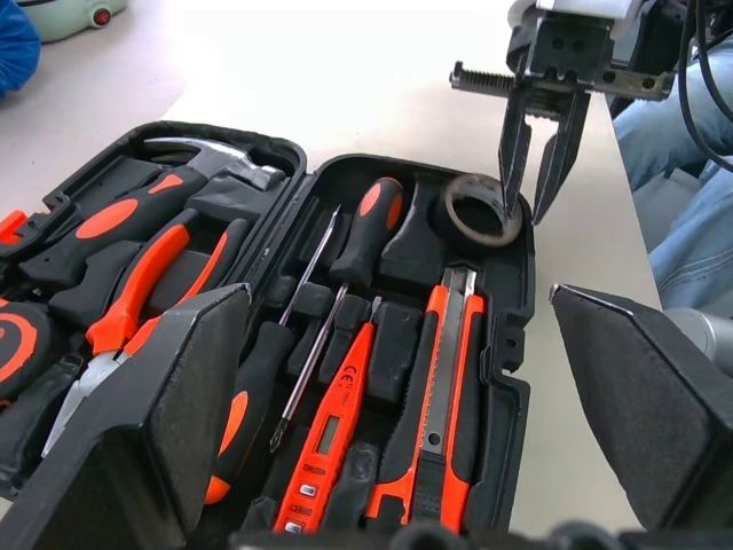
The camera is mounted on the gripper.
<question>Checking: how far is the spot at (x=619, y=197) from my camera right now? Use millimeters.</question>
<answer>321 mm.</answer>
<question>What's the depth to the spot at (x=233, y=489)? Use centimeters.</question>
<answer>18.3 cm.</answer>
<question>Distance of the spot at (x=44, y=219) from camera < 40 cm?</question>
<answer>Yep.</answer>
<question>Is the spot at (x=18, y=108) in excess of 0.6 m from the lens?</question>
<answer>Nope.</answer>
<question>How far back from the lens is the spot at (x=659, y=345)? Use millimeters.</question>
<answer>68 mm.</answer>
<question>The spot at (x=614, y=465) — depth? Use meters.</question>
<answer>0.077 m.</answer>
